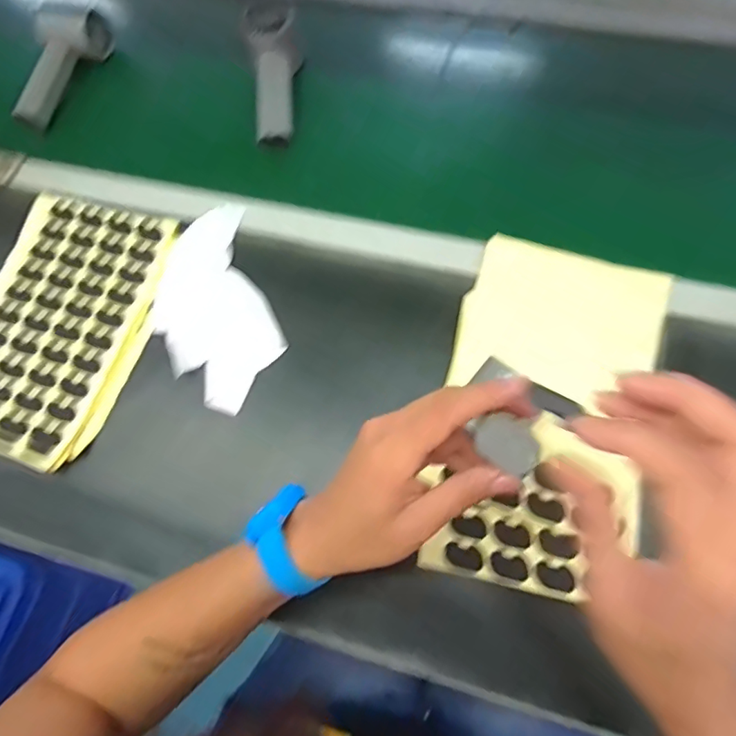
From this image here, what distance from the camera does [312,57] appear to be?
0.57m

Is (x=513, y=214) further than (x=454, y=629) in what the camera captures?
Yes

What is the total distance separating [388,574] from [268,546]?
0.16 meters

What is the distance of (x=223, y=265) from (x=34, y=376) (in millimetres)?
189

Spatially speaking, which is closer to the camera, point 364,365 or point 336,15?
point 364,365

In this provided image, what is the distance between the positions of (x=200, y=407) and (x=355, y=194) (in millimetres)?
399

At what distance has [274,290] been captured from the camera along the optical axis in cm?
47.1

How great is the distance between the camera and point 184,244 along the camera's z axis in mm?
486

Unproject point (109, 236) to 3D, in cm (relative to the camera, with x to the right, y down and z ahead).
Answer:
(-24.7, -12.7, 50.2)

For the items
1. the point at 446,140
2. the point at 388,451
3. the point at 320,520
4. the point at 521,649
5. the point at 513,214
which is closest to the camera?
the point at 388,451

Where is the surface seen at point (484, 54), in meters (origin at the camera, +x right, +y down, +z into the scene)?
(0.145, -0.392, 0.624)

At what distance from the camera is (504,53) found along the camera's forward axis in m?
0.63

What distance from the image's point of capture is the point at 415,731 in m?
0.43

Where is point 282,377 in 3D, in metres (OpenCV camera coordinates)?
(-0.074, 0.007, 0.459)

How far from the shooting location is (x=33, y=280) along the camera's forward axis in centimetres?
49.9

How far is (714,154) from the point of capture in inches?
27.01

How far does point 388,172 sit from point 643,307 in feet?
1.37

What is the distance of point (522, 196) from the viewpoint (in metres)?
0.76

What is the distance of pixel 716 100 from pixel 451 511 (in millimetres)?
692

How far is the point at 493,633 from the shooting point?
0.41m

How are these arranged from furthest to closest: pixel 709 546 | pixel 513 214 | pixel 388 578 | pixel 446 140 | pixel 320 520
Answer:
pixel 513 214
pixel 446 140
pixel 388 578
pixel 320 520
pixel 709 546

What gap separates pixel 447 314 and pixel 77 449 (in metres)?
0.33
